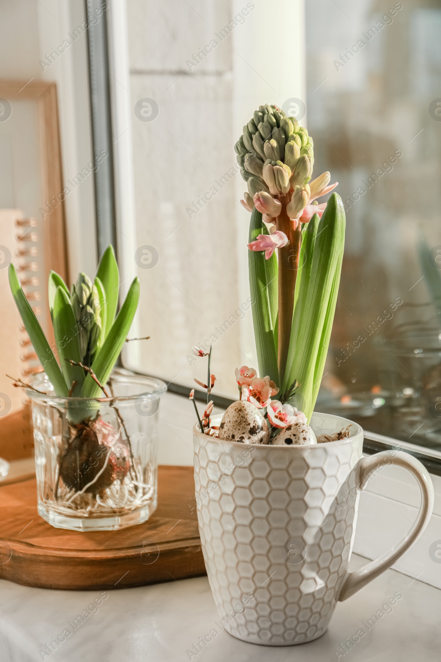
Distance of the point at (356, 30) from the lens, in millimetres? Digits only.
660

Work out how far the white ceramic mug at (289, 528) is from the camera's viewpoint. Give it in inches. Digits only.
18.0

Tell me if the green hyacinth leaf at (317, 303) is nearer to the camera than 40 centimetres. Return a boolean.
False

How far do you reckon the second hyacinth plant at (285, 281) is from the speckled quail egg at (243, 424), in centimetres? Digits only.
7.9

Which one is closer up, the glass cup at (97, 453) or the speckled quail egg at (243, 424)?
speckled quail egg

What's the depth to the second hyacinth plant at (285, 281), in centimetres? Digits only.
48.9

